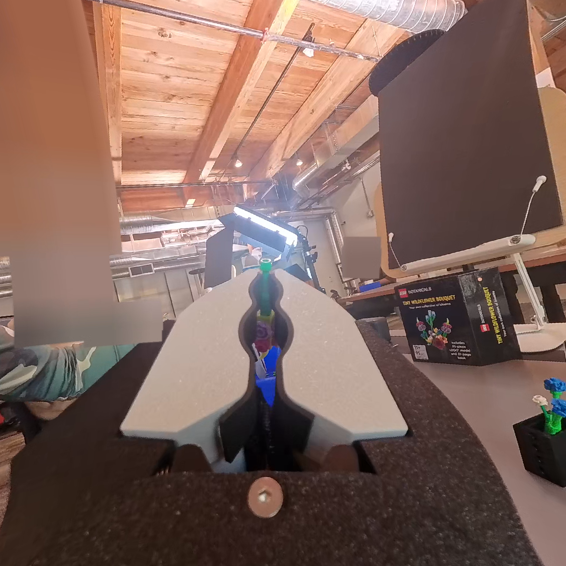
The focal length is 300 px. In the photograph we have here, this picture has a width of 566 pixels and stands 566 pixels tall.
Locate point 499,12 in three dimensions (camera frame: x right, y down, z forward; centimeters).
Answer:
(35.5, -44.5, 52.4)

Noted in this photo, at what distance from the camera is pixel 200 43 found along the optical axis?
9.455ft

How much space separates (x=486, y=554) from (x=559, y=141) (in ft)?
1.88

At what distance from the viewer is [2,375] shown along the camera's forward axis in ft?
1.20

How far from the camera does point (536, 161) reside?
1.490 feet

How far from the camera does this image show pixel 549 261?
54.84 inches

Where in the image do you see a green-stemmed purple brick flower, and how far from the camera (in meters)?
[264,305], 0.124 meters

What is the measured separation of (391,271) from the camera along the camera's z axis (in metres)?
0.66

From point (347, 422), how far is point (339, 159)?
4.74 metres

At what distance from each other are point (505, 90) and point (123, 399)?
2.182 ft

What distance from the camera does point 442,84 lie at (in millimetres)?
595

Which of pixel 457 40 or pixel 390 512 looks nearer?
pixel 390 512

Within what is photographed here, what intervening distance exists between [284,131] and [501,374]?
16.037 ft

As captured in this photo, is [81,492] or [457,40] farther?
[457,40]

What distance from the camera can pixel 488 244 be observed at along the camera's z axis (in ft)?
1.58

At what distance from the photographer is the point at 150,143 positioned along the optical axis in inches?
159.72

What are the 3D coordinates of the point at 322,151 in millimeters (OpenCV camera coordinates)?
(548, -1864, 4351)
